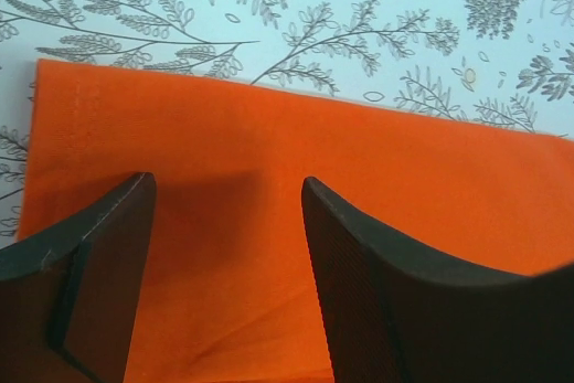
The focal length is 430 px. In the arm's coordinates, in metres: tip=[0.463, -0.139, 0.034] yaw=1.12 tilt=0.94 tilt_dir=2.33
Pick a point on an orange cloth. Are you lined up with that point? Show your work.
Orange cloth: pixel (229, 318)
Where the gripper would land if lowered straight down: (211, 180)
Error right in the image ≈ 0.007 m
Error up in the image ≈ -0.053 m
Image right, in the arm's axes = (cos(yaw), sin(yaw)) = (cos(1.12), sin(1.12)) = (0.436, 0.900)
Image up, in the arm's axes = (-sin(yaw), cos(yaw)) = (-0.900, 0.436)
Move = error right × image right + error up × image up = 0.007 × (0.436, 0.900) + (-0.053) × (-0.900, 0.436) = (0.051, -0.017) m
Goal = tip + move = (0.463, -0.139) + (0.051, -0.017) = (0.514, -0.156) m
Length of the move = √(0.051² + (-0.017)²) = 0.054 m
Lined up (within 0.02 m)? 0.054 ≥ 0.02, so no
